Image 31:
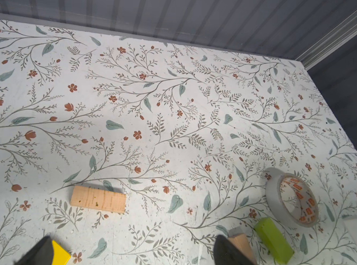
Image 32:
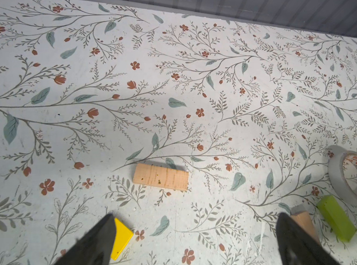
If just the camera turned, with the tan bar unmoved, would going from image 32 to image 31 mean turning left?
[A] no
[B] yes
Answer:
A
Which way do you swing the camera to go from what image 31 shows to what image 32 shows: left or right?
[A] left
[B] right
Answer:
A
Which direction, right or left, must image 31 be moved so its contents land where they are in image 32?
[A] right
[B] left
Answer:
A
